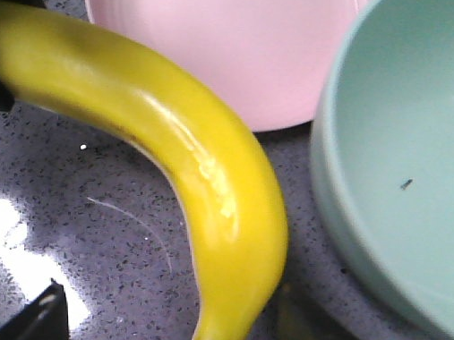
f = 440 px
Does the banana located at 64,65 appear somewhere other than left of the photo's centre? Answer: no
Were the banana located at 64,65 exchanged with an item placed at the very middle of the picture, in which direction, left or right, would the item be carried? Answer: left
